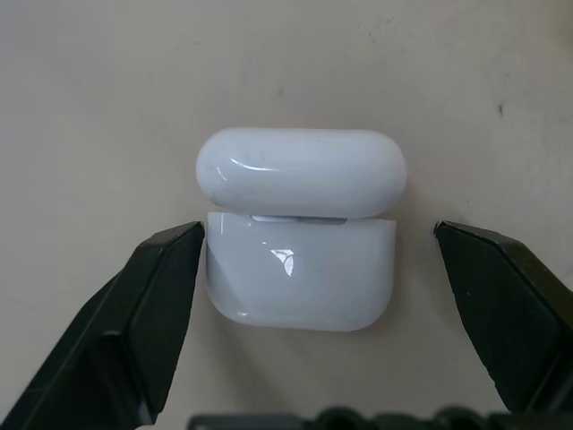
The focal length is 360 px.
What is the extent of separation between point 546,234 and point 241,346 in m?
0.090

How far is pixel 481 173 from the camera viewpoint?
9.9cm

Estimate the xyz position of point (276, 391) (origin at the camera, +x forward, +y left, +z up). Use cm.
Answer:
(9.7, 0.3, -4.9)

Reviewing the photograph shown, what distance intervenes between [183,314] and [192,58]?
81 mm

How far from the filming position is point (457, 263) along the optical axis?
3.32 inches

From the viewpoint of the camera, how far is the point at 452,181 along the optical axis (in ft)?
0.325

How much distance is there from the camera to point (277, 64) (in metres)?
0.110

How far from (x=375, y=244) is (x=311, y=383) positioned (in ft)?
0.140

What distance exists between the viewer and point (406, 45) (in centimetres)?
10.4

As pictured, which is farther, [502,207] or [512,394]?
[502,207]

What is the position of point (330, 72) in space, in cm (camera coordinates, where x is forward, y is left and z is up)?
(10.8, -1.4, 4.4)

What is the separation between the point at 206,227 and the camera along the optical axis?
103mm

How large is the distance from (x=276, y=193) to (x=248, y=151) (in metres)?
0.011

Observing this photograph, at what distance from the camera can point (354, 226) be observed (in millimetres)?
86

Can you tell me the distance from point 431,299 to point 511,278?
0.089 ft

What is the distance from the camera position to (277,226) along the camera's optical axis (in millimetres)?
88

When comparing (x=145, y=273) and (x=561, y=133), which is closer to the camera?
(x=145, y=273)

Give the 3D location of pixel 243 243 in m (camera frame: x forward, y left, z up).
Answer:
(0.088, 0.011, -0.007)

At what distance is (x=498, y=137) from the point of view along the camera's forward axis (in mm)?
99

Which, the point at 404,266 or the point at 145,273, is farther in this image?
the point at 404,266

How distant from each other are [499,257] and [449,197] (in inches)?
1.17
